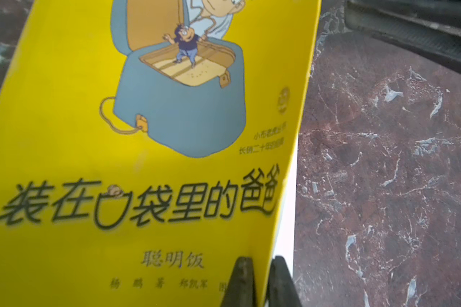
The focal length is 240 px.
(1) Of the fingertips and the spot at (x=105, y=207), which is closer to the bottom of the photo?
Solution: The fingertips
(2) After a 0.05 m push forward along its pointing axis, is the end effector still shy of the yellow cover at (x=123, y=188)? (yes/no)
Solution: No
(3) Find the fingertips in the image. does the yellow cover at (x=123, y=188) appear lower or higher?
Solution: Higher
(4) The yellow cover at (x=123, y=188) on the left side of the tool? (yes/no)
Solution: Yes
